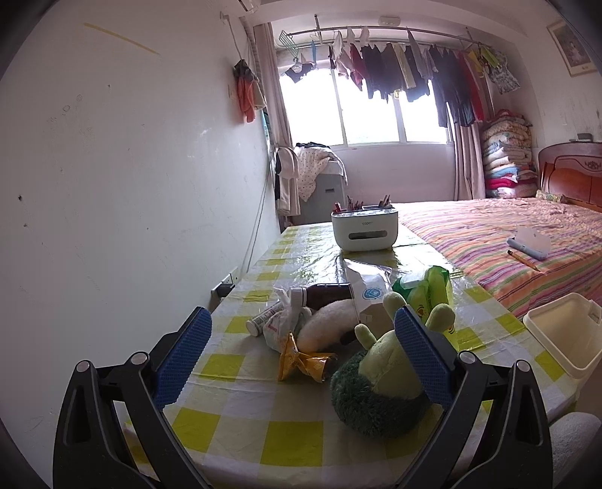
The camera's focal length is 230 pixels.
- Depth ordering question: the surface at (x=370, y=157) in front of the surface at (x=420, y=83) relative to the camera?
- no
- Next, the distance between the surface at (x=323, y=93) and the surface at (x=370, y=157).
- roughly 104 cm
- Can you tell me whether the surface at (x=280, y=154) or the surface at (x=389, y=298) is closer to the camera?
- the surface at (x=389, y=298)
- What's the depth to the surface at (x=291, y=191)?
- roughly 193 cm
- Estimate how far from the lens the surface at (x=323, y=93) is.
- roughly 249 cm
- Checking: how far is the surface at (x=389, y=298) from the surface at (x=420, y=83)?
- roughly 258 cm
